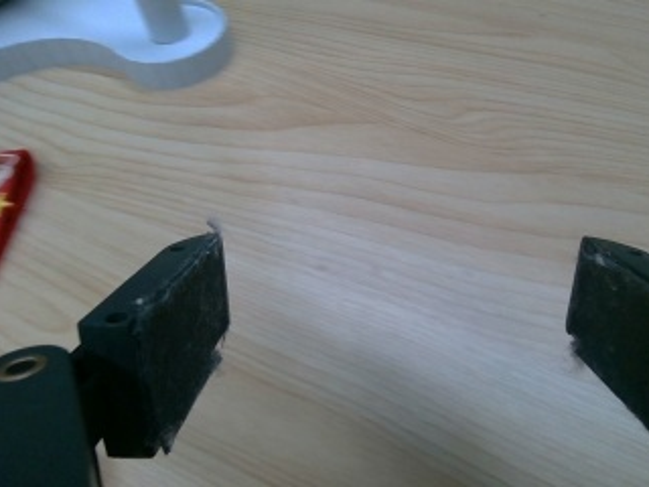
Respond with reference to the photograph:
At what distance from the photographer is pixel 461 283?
0.502ft

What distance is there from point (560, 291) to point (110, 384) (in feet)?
0.46

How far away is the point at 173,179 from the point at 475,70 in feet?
0.50

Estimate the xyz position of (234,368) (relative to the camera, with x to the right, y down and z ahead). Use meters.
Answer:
(-0.029, 0.040, 0.145)

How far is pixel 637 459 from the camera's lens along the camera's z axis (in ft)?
0.39

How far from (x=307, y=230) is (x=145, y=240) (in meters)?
0.06

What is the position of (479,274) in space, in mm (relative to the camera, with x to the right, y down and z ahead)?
(56, 11, 154)

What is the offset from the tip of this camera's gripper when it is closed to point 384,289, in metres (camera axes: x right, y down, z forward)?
(0.003, 0.010, 0.043)

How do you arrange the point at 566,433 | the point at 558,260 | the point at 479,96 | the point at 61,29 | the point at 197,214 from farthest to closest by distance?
the point at 61,29
the point at 479,96
the point at 197,214
the point at 558,260
the point at 566,433

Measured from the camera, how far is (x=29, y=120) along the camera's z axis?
220 millimetres

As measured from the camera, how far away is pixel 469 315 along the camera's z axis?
0.480 feet

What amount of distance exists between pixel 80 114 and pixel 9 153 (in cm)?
3.8

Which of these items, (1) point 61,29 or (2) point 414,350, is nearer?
(2) point 414,350

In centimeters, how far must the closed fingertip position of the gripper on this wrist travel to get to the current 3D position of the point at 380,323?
4.2

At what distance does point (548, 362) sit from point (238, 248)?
115 millimetres

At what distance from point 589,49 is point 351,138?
0.14 metres

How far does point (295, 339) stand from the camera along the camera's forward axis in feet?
0.48

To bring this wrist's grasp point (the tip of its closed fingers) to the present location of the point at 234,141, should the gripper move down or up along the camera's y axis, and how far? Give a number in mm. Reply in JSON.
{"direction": "up", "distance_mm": 52}

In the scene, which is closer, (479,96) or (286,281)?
(286,281)

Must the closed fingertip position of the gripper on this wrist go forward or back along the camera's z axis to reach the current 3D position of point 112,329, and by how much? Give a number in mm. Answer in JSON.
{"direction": "back", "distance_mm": 44}

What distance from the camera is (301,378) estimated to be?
14.1cm

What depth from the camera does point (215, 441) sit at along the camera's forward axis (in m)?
0.13

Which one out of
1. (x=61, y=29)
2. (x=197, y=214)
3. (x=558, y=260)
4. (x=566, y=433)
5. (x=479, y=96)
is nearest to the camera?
(x=566, y=433)

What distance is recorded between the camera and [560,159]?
0.591 ft

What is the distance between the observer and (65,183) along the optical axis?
195mm

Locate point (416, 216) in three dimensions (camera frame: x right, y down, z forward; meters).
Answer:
(0.036, -0.011, 0.170)
